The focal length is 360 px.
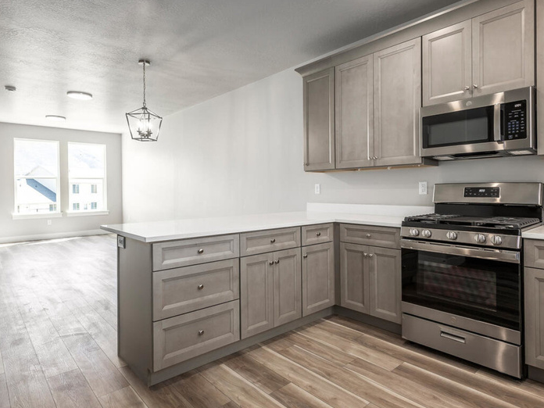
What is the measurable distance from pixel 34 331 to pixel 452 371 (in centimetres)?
322

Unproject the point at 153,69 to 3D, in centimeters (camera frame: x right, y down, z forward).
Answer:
(-146, -166, 443)

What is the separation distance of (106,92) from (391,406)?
545 cm

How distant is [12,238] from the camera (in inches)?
319

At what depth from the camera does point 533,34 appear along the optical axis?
7.11ft

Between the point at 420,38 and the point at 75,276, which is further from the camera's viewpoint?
the point at 75,276

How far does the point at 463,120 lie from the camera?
2.50 metres

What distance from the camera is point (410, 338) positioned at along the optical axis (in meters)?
2.65

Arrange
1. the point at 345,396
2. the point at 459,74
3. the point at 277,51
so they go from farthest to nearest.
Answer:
the point at 277,51
the point at 459,74
the point at 345,396

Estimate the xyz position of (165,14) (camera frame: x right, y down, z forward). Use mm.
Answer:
(-894, -1598, 2996)

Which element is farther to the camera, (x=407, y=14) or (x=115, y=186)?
(x=115, y=186)

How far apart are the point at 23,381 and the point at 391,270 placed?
2587 millimetres

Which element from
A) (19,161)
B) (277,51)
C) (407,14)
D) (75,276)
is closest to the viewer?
(407,14)

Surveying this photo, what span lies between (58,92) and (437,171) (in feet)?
17.7

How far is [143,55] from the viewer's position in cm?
393

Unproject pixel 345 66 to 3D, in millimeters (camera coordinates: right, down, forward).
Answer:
(687, -1284, 3273)

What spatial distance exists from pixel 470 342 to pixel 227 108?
4311 millimetres

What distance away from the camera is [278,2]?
2.79m

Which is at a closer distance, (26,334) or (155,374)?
(155,374)

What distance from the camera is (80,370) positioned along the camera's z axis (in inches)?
96.4

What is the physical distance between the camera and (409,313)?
8.71 feet

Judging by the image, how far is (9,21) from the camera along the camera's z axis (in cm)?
315

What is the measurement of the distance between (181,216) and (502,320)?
17.8 feet
